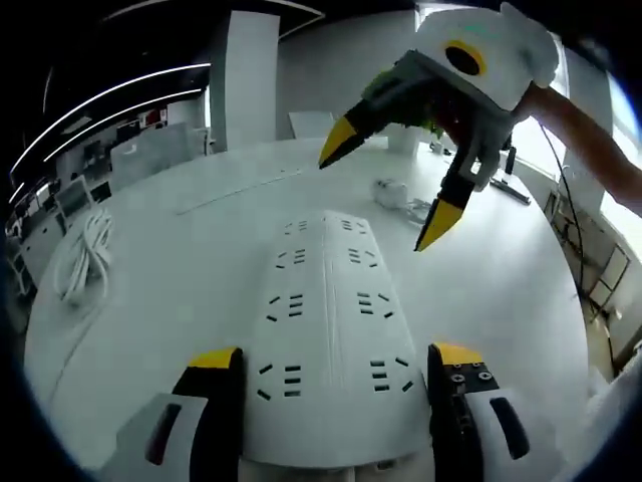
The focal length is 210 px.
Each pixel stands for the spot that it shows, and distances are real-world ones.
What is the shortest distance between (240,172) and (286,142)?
1.737 feet

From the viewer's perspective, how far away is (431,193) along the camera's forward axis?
0.376m

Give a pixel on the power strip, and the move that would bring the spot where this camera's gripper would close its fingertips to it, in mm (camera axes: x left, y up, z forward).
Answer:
(331,342), offset (-3, 6, -28)

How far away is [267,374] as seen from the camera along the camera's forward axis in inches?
3.35

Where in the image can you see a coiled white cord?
(84, 251)

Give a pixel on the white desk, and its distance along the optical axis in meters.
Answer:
(182,271), 0.172 meters

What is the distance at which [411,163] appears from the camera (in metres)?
0.608

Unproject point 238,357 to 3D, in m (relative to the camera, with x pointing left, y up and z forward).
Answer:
(0.048, -0.055, 0.093)

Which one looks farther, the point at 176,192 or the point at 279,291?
the point at 176,192

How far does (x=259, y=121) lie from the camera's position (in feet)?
7.263

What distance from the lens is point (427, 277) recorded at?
18.1 centimetres

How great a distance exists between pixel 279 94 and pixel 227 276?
3894mm

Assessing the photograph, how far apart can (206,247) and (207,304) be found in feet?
0.281

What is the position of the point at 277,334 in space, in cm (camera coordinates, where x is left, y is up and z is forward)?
(2.8, -4.4, 10.3)

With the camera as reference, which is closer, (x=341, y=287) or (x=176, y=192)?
(x=341, y=287)

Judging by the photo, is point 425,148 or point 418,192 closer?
point 418,192

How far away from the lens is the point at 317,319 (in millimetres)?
108

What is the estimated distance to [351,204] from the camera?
0.301m

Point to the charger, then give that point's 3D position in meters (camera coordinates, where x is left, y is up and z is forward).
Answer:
(390,191), at (-0.084, 0.084, 0.281)

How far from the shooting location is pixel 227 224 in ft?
0.810

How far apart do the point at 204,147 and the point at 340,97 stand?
1809mm
